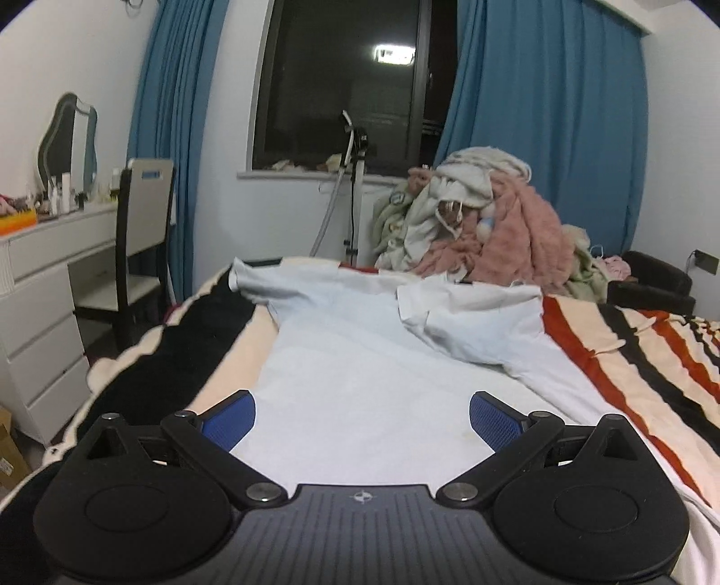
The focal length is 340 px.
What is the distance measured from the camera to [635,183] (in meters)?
1.464

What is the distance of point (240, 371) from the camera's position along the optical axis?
0.340 meters

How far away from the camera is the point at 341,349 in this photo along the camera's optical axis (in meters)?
0.400

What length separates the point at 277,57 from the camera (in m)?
1.405

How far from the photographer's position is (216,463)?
6.9 centimetres

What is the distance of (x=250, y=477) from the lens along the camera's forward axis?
6.5 cm

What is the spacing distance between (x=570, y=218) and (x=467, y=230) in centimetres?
90.3

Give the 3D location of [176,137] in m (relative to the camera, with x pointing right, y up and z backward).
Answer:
(-0.970, 0.919, -1.368)

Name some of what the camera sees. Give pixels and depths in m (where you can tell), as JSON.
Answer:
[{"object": "bed cover", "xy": [630, 360], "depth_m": 0.489}, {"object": "white dresser", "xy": [45, 288]}, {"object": "white shirt", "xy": [360, 374], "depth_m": 0.366}, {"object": "tripod", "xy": [356, 198], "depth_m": 1.337}, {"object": "black band", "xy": [180, 360]}]

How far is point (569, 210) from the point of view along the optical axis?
1.576 metres

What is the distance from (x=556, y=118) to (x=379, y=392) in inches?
74.34

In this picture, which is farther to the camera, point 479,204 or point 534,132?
point 534,132

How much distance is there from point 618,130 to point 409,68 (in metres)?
1.316

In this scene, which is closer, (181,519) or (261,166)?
(181,519)

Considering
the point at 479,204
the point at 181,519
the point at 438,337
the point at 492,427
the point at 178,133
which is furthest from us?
the point at 178,133

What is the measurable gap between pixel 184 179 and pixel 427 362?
5.505 feet

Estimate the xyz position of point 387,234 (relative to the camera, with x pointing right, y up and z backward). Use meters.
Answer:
(0.109, 0.359, -1.467)

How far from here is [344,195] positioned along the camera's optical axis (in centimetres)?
149.3
